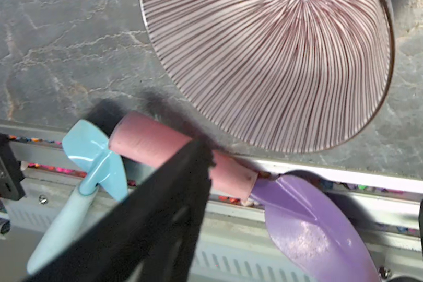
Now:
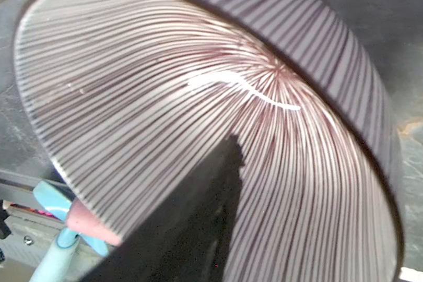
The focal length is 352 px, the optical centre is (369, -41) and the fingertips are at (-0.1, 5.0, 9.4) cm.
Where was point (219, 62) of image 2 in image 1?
out of view
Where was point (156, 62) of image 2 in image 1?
out of view
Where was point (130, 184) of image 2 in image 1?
[190, 70]
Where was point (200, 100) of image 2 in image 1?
[245, 16]
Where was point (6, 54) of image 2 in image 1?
[63, 5]
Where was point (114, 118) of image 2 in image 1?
[185, 19]
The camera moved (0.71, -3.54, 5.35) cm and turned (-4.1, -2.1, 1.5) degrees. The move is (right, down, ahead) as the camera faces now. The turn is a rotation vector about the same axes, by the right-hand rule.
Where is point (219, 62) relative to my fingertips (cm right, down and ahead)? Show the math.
Match in image 1: out of view, so can't triangulate
Depth ~ 13.4 cm
Right of the camera ~ -5.7 cm
Down from the camera ~ 3.7 cm
Offset = (right, down, depth) - fingertips = (-5.7, 3.7, 13.4) - (-0.1, 5.0, 9.4) = (-5.6, -1.3, 4.0) cm
Between the fingers? no
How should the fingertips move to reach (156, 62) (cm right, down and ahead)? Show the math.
Match in image 1: out of view, so can't triangulate
Depth ~ 12.3 cm
Right of the camera ~ -7.5 cm
Down from the camera ~ 3.4 cm
Offset = (right, down, depth) - fingertips = (-7.5, 3.4, 12.3) - (-0.1, 5.0, 9.4) = (-7.4, -1.6, 2.9) cm
Between the fingers? no
